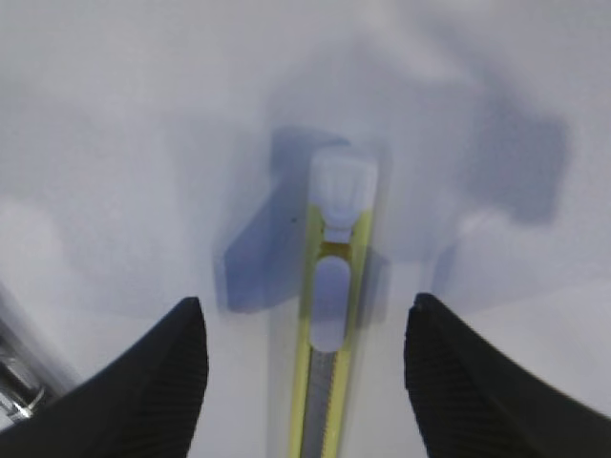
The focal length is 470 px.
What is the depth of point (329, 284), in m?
0.112
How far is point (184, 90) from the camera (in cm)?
10.7
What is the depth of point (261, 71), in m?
0.104
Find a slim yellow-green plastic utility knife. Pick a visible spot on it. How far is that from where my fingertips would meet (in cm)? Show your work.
Where the fingertips would meet: at (302, 309), depth: about 12.1 cm
Slim yellow-green plastic utility knife: at (342, 172), depth: about 10.3 cm
Ahead = object depth - fingertip depth = 10.3 - 12.1 = -1.8 cm
Right of the fingertips: about 0.9 cm
Down from the fingertips: about -3.4 cm
Total distance = sqrt(ahead^2 + right^2 + down^2) = sqrt((-1.8)^2 + 0.9^2 + (-3.4)^2) = 4.0 cm
